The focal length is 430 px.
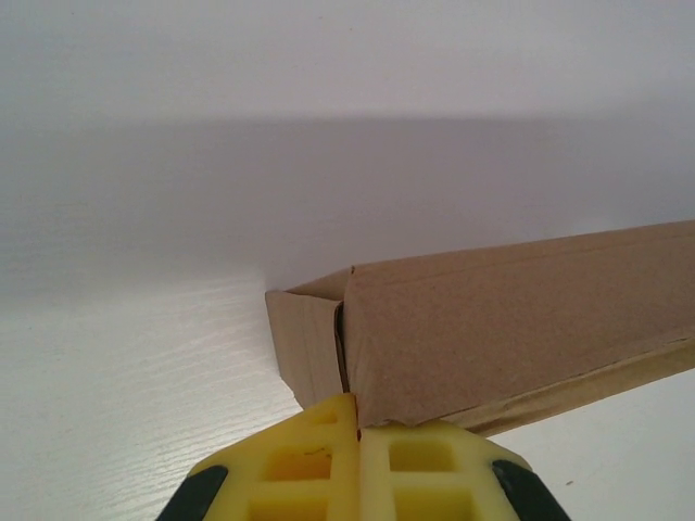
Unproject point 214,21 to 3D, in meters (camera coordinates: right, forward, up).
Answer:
(-0.057, 0.184, 0.104)

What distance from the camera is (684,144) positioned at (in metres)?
0.292

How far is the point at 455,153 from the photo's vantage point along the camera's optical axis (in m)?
0.227

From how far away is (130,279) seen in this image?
0.172 metres

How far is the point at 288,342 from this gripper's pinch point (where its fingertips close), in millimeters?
68

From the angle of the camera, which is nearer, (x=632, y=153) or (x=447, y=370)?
(x=447, y=370)

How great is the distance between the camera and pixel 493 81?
23.6 centimetres

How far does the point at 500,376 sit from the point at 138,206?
0.152 metres

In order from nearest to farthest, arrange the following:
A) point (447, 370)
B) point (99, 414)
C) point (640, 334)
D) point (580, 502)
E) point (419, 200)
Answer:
point (447, 370), point (640, 334), point (99, 414), point (419, 200), point (580, 502)

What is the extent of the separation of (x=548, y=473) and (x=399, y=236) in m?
0.169

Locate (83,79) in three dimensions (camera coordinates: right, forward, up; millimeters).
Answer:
(-103, 167, 71)

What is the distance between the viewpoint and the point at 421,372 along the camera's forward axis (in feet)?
0.264

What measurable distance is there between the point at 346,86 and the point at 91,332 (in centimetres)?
15.6

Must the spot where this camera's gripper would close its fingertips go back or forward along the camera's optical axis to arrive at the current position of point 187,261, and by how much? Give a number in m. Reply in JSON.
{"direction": "forward", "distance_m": 0.086}

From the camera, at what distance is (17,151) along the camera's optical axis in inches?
6.26

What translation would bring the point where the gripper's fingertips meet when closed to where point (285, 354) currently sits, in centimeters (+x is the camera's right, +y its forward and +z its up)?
(-2.5, 7.4, -0.2)

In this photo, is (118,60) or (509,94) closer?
(118,60)

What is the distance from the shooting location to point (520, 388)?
0.084 meters

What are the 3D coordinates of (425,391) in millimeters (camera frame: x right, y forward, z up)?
(15, 78, -24)

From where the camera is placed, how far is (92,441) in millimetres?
166

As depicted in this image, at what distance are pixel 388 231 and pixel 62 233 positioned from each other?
14.0 cm

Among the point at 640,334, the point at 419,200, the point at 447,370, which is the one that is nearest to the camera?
the point at 447,370

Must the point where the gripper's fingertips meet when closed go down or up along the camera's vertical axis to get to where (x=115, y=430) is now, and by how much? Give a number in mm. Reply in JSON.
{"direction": "down", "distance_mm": 34}

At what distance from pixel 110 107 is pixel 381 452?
0.558 ft

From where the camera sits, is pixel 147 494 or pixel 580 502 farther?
pixel 580 502

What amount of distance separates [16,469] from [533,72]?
312mm

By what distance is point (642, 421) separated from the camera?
27.5cm
